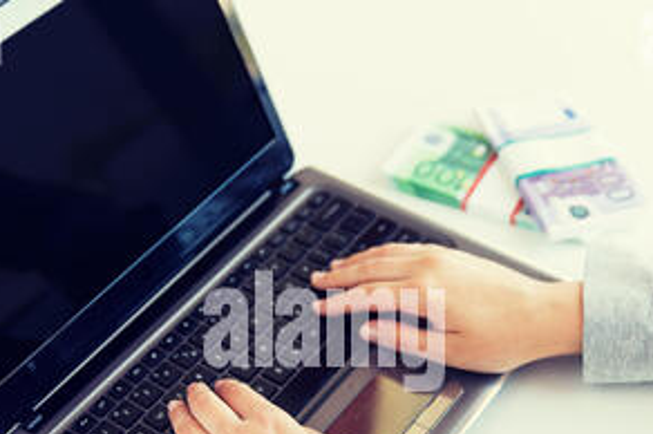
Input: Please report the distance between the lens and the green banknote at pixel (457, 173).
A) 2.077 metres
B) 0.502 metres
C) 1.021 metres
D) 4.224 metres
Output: C)
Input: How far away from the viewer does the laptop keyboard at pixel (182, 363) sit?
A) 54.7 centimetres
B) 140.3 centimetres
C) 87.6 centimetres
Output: C)
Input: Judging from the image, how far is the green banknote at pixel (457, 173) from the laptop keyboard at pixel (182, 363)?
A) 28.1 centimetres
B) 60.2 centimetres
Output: A)
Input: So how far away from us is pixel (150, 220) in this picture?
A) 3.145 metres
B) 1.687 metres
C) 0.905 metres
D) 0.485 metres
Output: C)
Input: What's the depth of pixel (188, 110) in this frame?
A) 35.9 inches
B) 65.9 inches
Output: A)
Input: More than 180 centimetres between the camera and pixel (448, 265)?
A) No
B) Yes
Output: A)
